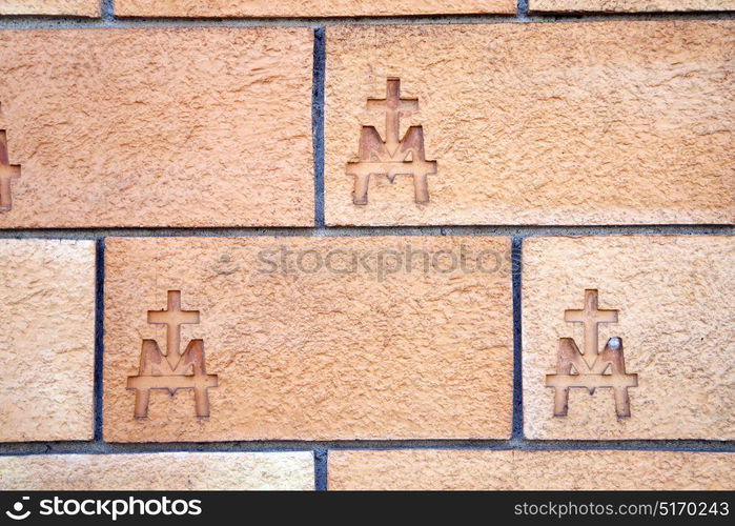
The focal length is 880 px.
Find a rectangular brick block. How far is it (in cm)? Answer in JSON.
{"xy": [309, 338], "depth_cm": 64.7}
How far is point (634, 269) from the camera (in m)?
0.644
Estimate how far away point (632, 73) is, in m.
0.643
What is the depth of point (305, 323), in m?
0.648
